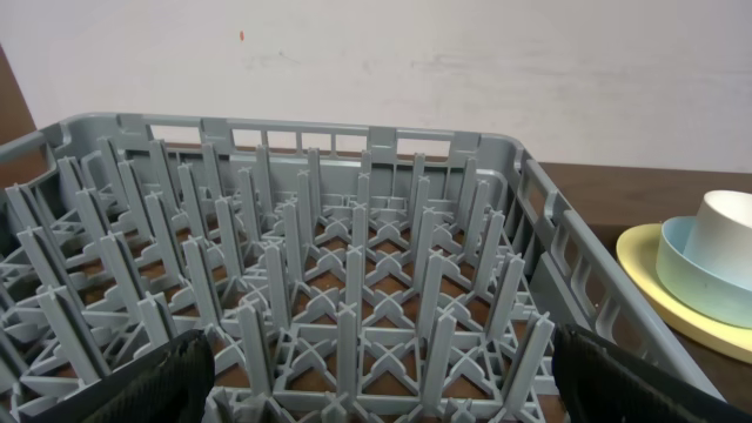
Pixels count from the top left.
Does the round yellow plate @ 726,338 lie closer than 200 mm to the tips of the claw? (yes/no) no
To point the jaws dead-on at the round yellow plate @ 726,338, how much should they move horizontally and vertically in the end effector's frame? right: 270 mm / down: 145 mm
